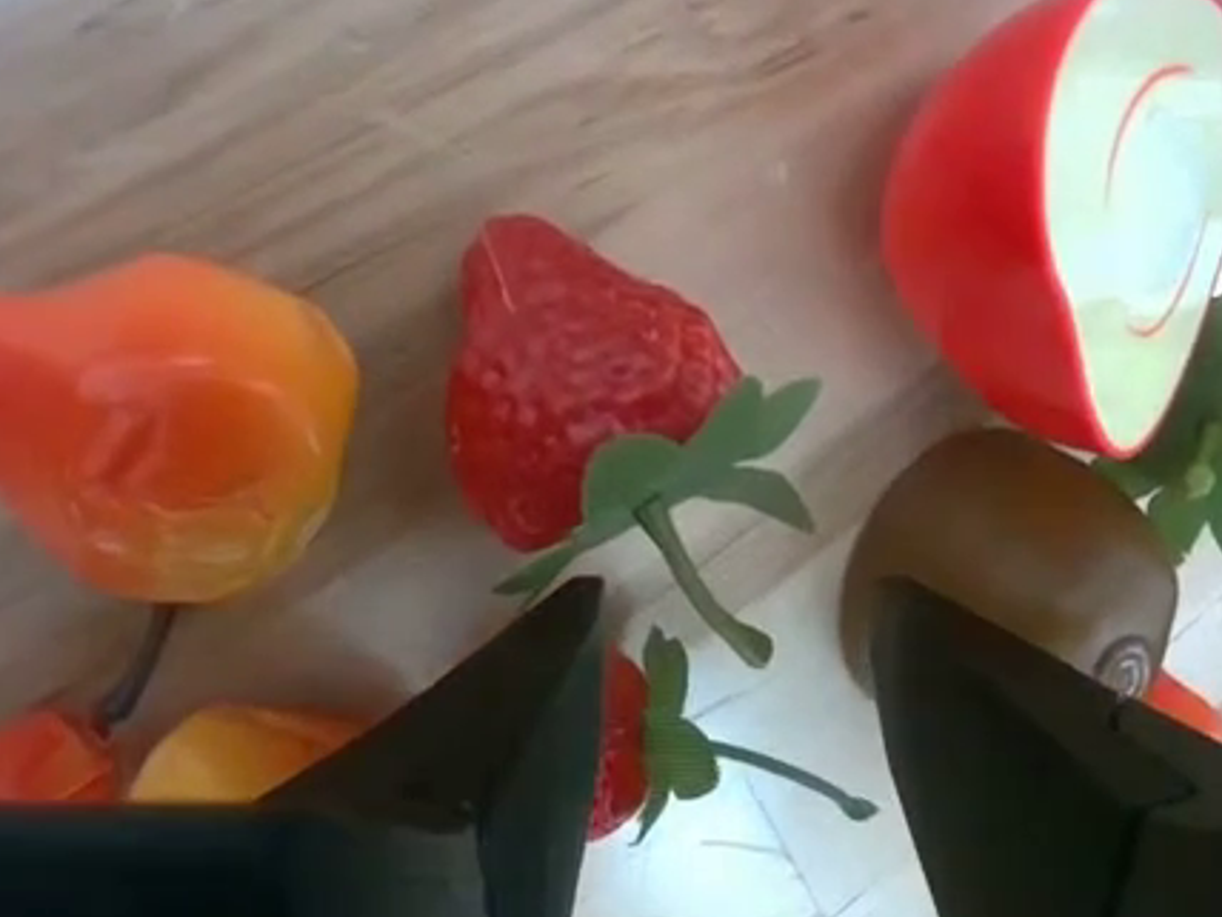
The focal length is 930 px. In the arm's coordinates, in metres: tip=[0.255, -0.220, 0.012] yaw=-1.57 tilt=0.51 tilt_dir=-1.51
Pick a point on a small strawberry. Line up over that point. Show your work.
Small strawberry: pixel (629, 747)
Going straight down, the gripper lands at: (677, 559)
Offset right in the image ≈ -0.016 m
Offset up in the image ≈ -0.013 m
Image right, in the arm's axes = (cos(yaw), sin(yaw)) = (cos(-1.57), sin(-1.57)) = (0.001, -1.000)
Image up, in the arm's axes = (-sin(yaw), cos(yaw)) = (1.000, 0.001)
Move = offset right × image right + offset up × image up = -0.016 × (0.001, -1.000) + (-0.013) × (1.000, 0.001) = (-0.013, 0.016) m
New position = tip + move = (0.255, -0.220) + (-0.013, 0.016) = (0.242, -0.204) m
Length of the move = √((-0.013)² + 0.016²) = 0.021 m
Lined up already (within 0.02 m)? 0.021 ≥ 0.02, so no
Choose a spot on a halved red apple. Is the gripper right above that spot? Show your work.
Halved red apple: pixel (1063, 192)
Going straight down, the gripper lands at: (677, 559)
Offset right in the image ≈ 0.024 m
Offset up in the image ≈ 0.048 m
Image right, in the arm's axes = (cos(yaw), sin(yaw)) = (cos(-1.57), sin(-1.57)) = (0.001, -1.000)
Image up, in the arm's axes = (-sin(yaw), cos(yaw)) = (1.000, 0.001)
Move = offset right × image right + offset up × image up = 0.024 × (0.001, -1.000) + 0.048 × (1.000, 0.001) = (0.048, -0.024) m
New position = tip + move = (0.255, -0.220) + (0.048, -0.024) = (0.303, -0.244) m
Length of the move = √(0.048² + (-0.024)²) = 0.054 m
Lined up (within 0.02 m)? 0.054 ≥ 0.02, so no
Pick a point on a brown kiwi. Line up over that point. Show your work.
Brown kiwi: pixel (1006, 547)
Going straight down, the gripper lands at: (677, 559)
Offset right in the image ≈ 0.040 m
Offset up in the image ≈ 0.001 m
Image right, in the arm's axes = (cos(yaw), sin(yaw)) = (cos(-1.57), sin(-1.57)) = (0.001, -1.000)
Image up, in the arm's axes = (-sin(yaw), cos(yaw)) = (1.000, 0.001)
Move = offset right × image right + offset up × image up = 0.040 × (0.001, -1.000) + 0.001 × (1.000, 0.001) = (0.001, -0.040) m
New position = tip + move = (0.255, -0.220) + (0.001, -0.040) = (0.256, -0.260) m
Length of the move = √(0.001² + (-0.040)²) = 0.040 m
Lined up already (within 0.02 m)? 0.040 ≥ 0.02, so no
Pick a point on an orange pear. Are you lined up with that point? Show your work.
Orange pear: pixel (138, 415)
Going straight down, the gripper lands at: (677, 559)
Offset right in the image ≈ -0.059 m
Offset up in the image ≈ 0.034 m
Image right, in the arm's axes = (cos(yaw), sin(yaw)) = (cos(-1.57), sin(-1.57)) = (0.001, -1.000)
Image up, in the arm's axes = (-sin(yaw), cos(yaw)) = (1.000, 0.001)
Move = offset right × image right + offset up × image up = -0.059 × (0.001, -1.000) + 0.034 × (1.000, 0.001) = (0.034, 0.059) m
New position = tip + move = (0.255, -0.220) + (0.034, 0.059) = (0.289, -0.161) m
Length of the move = √(0.034² + 0.059²) = 0.068 m
Lined up (within 0.02 m)? 0.068 ≥ 0.02, so no
